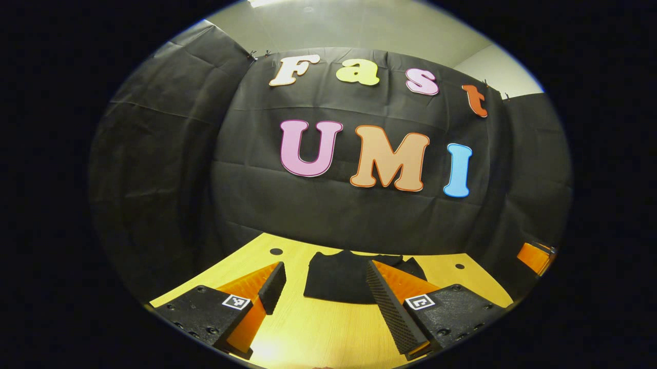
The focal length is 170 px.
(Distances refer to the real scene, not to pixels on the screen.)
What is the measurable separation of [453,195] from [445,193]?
51 mm

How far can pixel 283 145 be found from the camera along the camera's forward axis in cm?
74.8

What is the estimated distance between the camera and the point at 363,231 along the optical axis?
0.69 meters

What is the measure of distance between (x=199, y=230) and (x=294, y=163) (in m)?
0.70

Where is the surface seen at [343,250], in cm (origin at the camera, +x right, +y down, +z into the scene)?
(6.2, 30.8, 63.2)

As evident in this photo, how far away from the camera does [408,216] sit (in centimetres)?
65.1

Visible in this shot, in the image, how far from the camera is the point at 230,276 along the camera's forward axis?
35.1 centimetres

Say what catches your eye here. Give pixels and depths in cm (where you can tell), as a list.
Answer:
- wooden table (328, 333)
- black garment (339, 279): 42.0 cm

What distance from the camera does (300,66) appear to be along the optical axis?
2.344ft

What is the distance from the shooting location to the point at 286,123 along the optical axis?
2.428 feet

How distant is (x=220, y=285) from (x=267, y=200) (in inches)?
20.46

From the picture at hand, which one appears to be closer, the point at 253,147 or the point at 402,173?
the point at 402,173

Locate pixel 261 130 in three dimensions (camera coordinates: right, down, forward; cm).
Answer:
(-35.2, -33.2, 75.9)

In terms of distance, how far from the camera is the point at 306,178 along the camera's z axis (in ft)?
2.38

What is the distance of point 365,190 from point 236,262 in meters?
0.60

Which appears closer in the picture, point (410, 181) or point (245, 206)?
point (410, 181)

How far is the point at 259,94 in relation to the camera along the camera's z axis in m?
0.75

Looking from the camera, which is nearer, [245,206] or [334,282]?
[334,282]
